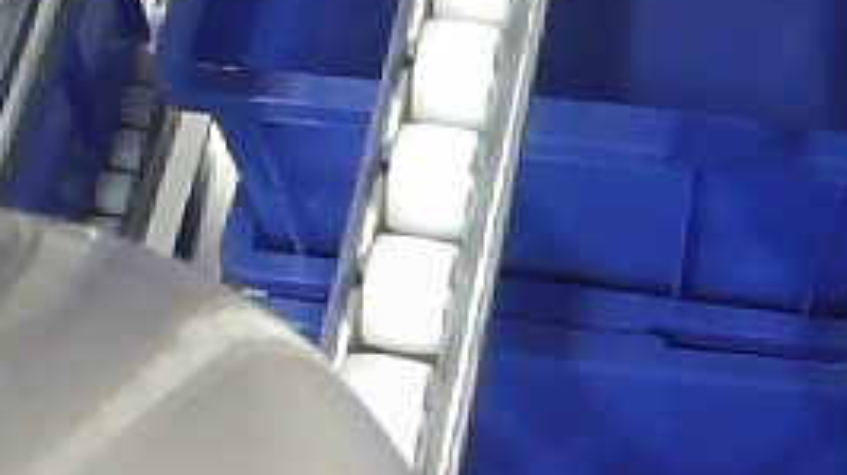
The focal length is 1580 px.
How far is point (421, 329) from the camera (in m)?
0.407
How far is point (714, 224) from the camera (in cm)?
72.5
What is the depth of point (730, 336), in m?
0.792
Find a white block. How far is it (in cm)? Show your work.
Position in the image: (431, 167)
Endpoints: (390, 177), (473, 186)
Span in pixels = sqrt((473 - 390)**2 + (186 - 177)**2) = 83 px
True span ~ 2.2 cm
Depth = focal length * true span / span in pixels = 1580 * 2.2 / 83 = 41.9 cm
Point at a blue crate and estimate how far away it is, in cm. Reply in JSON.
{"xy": [708, 167], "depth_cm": 67.9}
